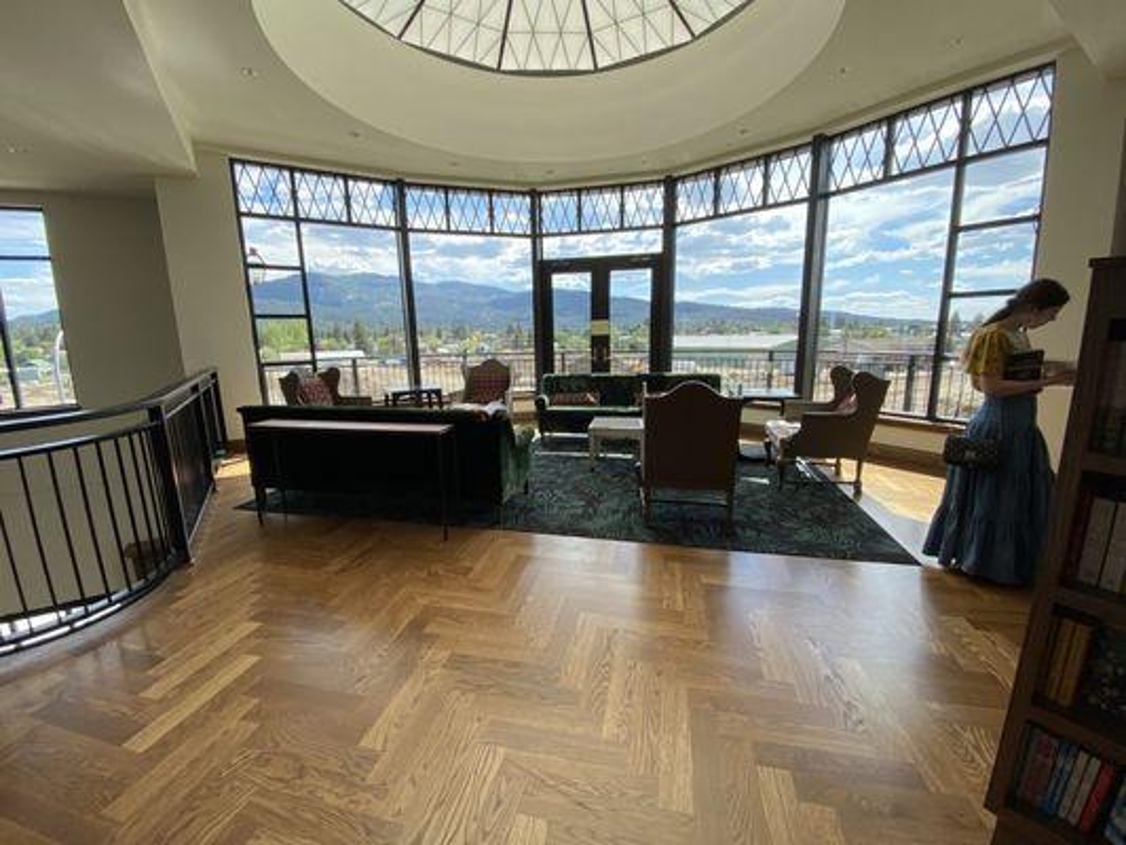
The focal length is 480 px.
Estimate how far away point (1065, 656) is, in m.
1.13
